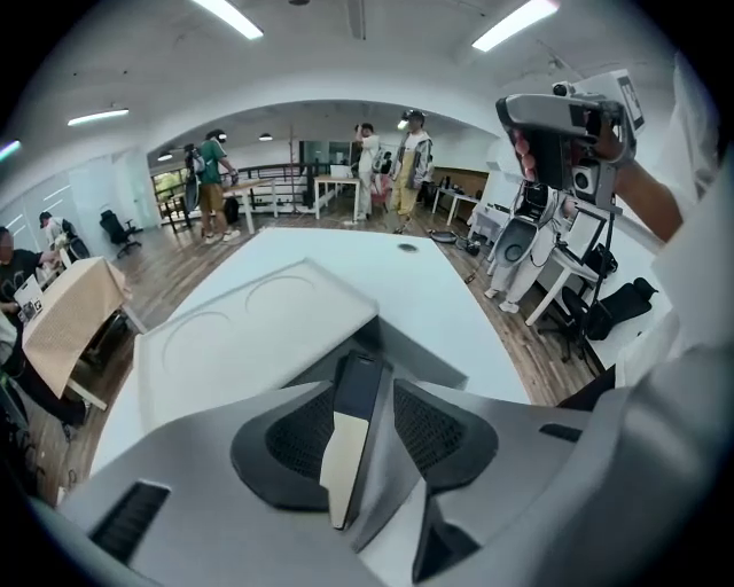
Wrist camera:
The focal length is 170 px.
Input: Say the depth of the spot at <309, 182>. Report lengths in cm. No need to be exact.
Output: About 292 cm from the camera.
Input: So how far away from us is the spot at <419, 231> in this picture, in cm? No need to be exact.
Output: Depth: 300 cm.
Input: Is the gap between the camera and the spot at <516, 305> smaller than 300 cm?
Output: yes
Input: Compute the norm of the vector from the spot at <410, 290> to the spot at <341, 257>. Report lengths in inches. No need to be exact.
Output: About 8 in.
